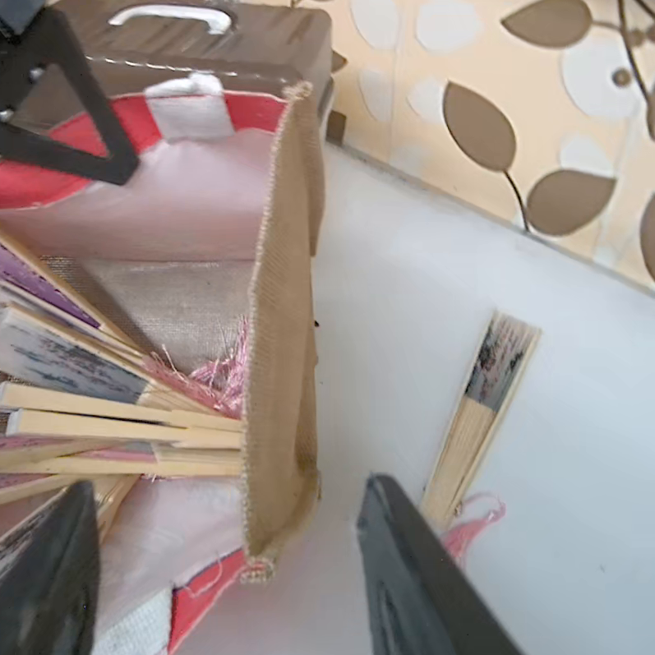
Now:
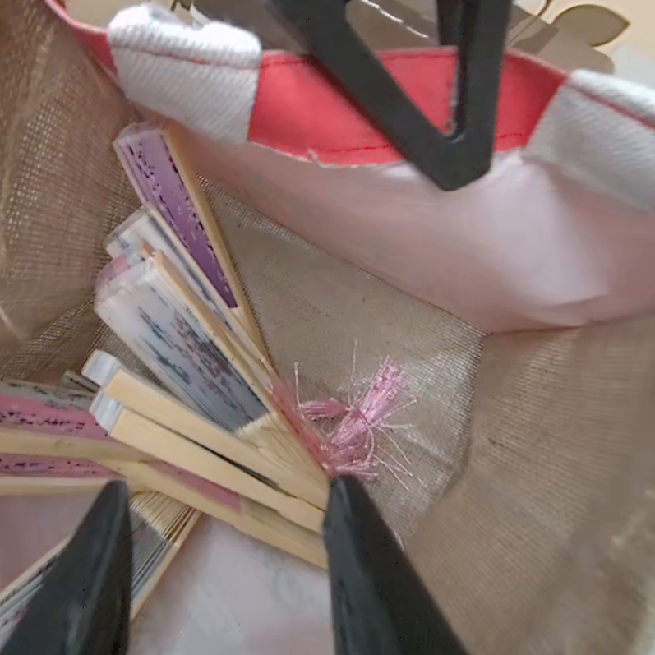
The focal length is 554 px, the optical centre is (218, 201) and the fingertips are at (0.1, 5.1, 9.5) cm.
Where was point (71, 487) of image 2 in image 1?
[12, 496]
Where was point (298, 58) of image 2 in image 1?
[0, 160]
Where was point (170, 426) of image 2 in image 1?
[68, 411]
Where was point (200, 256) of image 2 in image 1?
[52, 299]
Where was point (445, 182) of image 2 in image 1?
[118, 180]
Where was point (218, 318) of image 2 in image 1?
[83, 334]
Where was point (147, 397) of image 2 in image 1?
[40, 396]
